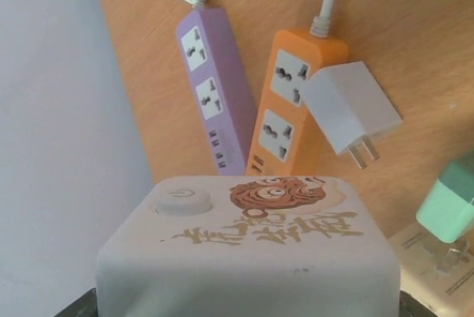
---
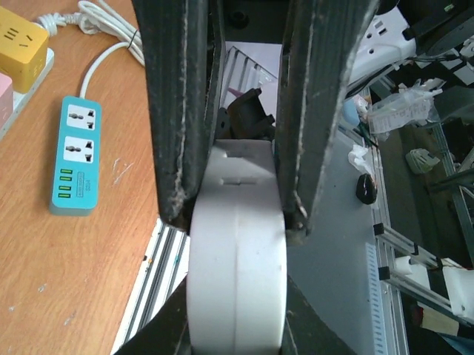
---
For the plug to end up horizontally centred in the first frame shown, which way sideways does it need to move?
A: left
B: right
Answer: A
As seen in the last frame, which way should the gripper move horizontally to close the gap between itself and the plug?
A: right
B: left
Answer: B
